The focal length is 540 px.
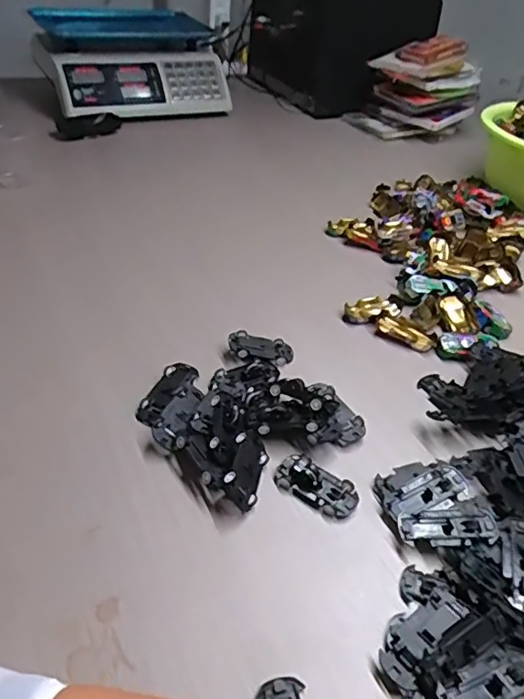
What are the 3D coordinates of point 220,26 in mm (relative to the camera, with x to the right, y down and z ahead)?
(-92, -712, 1201)

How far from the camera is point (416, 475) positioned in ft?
1.39

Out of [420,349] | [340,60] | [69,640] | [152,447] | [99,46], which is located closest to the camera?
[69,640]

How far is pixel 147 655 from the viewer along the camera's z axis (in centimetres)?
31.6

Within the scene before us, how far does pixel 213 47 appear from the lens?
1185 mm

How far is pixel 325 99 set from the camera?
1198 mm

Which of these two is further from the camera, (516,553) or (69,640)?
(516,553)

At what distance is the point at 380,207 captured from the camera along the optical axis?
0.81 metres

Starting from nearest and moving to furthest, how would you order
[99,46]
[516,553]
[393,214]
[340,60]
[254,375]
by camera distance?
[516,553]
[254,375]
[393,214]
[99,46]
[340,60]

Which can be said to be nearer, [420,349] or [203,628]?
[203,628]

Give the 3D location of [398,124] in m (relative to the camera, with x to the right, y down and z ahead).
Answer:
(0.275, -0.454, 1.097)

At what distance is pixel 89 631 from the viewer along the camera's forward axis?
32.7cm

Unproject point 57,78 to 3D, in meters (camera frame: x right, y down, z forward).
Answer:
(-0.394, -0.524, 1.051)

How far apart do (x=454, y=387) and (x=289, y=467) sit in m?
0.19

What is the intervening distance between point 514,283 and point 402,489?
1.220ft

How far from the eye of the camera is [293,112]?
1120 millimetres

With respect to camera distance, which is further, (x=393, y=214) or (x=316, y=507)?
(x=393, y=214)

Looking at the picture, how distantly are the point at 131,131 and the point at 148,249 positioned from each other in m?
0.36

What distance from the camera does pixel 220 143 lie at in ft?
3.88

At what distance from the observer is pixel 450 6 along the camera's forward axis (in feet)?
5.98

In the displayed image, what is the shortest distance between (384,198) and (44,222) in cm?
60.0

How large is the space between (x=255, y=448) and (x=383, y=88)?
0.93 metres

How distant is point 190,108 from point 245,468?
0.91 m
